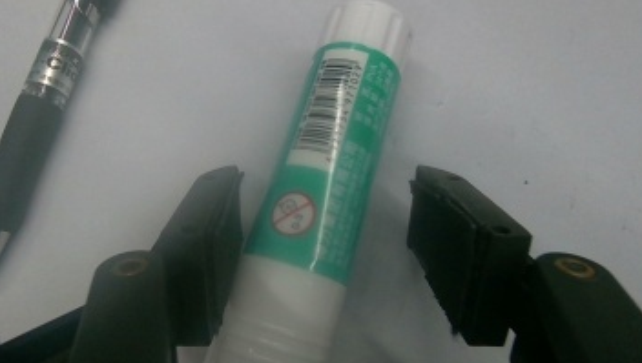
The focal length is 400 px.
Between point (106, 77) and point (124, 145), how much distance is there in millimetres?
25

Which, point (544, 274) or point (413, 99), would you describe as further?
point (413, 99)

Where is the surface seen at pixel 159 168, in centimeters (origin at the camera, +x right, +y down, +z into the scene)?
(-4.7, -0.4, 11.3)

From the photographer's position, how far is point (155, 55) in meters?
0.12

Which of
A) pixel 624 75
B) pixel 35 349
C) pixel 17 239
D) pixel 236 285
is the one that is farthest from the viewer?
pixel 624 75

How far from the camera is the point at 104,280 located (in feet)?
0.19

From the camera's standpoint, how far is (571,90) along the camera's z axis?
126 millimetres

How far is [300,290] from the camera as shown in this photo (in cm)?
8.4

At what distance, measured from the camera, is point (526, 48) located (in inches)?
5.11

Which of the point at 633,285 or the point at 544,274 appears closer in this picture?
the point at 544,274

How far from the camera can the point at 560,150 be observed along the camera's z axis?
119mm

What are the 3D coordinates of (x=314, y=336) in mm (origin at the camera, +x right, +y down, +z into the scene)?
(-1, 33, 84)

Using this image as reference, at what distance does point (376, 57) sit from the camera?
0.10 meters

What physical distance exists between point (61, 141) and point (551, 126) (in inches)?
5.78

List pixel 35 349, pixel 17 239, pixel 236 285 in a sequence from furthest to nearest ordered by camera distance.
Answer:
pixel 17 239 > pixel 236 285 > pixel 35 349

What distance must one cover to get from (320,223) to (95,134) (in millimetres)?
77

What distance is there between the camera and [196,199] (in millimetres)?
78

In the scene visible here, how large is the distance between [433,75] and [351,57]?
0.04 metres

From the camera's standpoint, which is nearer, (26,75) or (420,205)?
(420,205)

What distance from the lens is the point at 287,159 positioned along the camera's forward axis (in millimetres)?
86

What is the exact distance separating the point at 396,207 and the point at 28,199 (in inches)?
4.08

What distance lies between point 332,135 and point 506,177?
2.21 inches

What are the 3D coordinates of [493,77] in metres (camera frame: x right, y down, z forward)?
(0.053, -0.032, 0.126)
